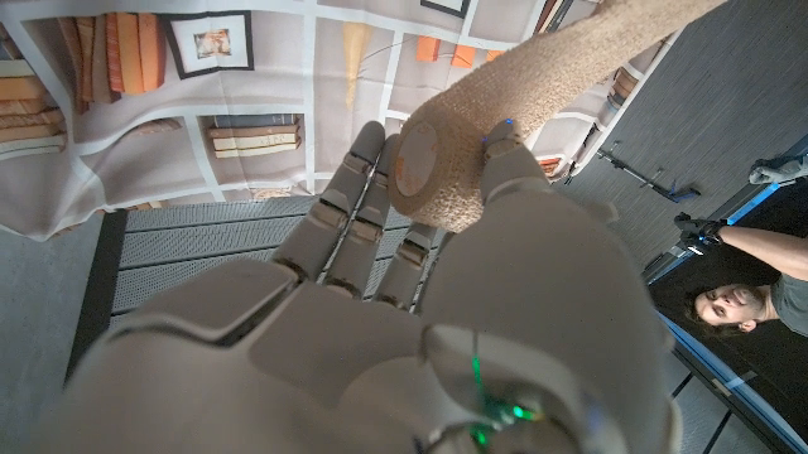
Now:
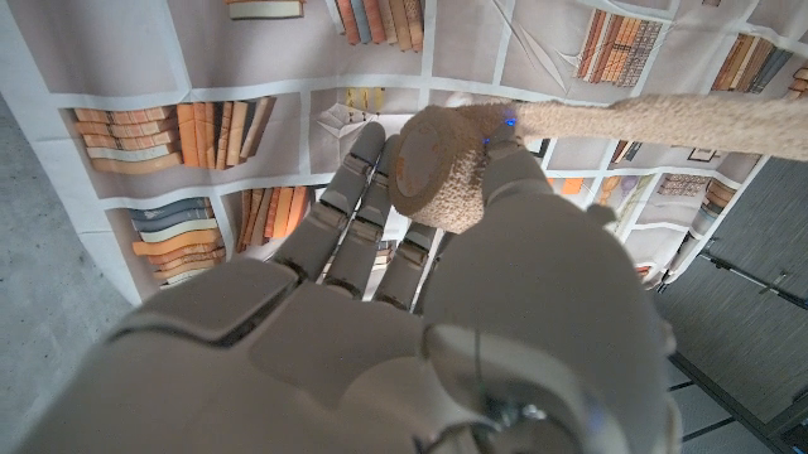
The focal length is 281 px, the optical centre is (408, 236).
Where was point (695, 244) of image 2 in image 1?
[598, 136]
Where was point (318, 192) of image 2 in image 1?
[177, 28]
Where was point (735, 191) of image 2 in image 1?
[637, 81]
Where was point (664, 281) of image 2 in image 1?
[570, 174]
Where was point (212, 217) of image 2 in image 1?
[18, 59]
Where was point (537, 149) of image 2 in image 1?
[457, 9]
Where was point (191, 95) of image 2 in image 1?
out of view
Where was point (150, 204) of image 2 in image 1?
out of view
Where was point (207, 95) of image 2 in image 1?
out of view
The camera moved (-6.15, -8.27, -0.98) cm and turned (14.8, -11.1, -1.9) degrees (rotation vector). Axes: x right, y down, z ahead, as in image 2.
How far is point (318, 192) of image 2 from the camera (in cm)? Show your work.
Match in image 1: (177, 28)
Lens distortion: small, but non-square pixels can throw off triangulation
Estimated depth ≈ 48.7 cm
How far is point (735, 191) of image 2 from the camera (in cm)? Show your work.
Match in image 1: (637, 81)
Lens distortion: small, but non-square pixels can throw off triangulation
Estimated depth ≈ 84.7 cm
